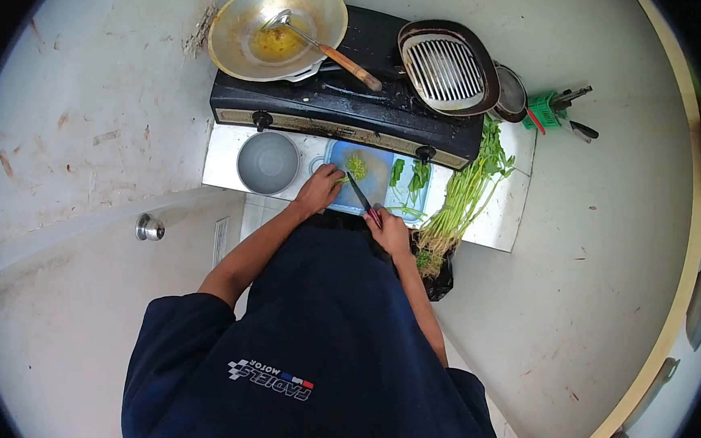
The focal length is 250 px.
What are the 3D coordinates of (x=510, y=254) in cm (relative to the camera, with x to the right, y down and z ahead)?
(61.9, 12.9, 81.5)

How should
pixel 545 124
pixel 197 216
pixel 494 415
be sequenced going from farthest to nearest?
pixel 197 216
pixel 545 124
pixel 494 415

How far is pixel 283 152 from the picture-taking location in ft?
2.10

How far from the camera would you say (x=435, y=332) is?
0.45 metres

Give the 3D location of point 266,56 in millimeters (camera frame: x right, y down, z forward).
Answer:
(-189, -373, 457)

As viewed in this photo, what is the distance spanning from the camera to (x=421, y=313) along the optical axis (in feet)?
1.53

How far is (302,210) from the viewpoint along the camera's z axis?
56.1 centimetres

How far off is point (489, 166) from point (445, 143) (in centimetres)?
24.9

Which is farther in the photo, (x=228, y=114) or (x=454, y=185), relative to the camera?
(x=454, y=185)

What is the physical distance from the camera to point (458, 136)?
0.58m

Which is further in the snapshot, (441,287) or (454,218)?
(441,287)

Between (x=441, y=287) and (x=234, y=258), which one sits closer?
(x=234, y=258)

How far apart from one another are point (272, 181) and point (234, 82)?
292mm

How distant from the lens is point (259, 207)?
61.15 inches

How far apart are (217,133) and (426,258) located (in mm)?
1068

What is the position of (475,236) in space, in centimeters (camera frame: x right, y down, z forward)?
(42.2, 5.3, 76.9)

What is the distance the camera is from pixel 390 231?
1.899 ft

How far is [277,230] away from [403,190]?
0.39 metres

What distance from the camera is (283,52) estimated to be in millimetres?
466

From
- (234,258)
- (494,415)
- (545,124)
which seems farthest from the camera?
(545,124)

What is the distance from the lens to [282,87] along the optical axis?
500 mm

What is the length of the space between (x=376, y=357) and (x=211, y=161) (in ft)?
2.19

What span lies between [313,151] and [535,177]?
2.621 feet
